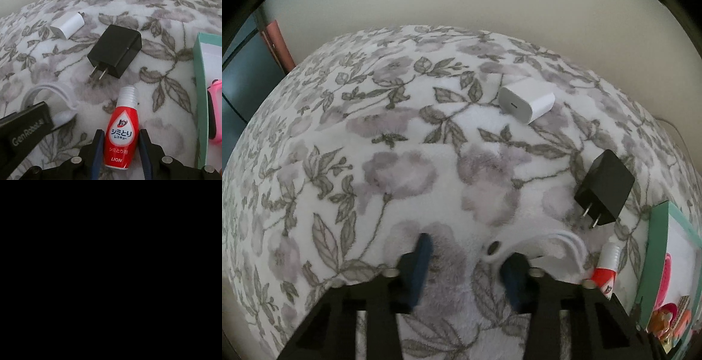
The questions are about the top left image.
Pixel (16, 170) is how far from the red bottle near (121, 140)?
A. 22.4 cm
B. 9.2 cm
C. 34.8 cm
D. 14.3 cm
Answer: D
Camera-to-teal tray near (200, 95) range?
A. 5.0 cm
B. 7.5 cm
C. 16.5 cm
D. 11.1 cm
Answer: D
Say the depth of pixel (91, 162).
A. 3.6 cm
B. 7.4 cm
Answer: B
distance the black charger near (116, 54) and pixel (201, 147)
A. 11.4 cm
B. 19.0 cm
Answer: A
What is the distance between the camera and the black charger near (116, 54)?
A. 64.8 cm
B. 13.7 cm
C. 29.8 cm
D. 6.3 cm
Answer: B
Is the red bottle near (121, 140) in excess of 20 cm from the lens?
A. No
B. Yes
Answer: A
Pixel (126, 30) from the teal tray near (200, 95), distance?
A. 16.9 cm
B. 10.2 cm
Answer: B
